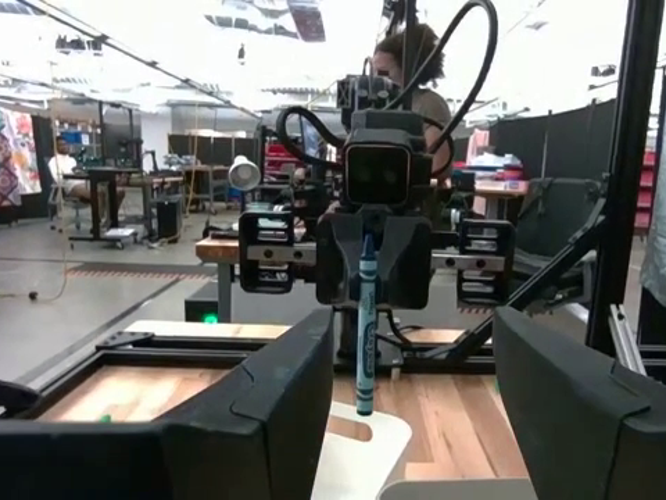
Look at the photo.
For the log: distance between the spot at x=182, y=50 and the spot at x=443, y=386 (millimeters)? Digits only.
5529
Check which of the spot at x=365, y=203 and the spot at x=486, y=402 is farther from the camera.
spot at x=486, y=402
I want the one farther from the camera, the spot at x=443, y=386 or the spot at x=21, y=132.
spot at x=21, y=132
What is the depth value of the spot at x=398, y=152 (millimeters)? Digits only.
298
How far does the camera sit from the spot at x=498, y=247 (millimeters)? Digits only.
297
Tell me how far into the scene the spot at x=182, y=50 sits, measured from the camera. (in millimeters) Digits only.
5227
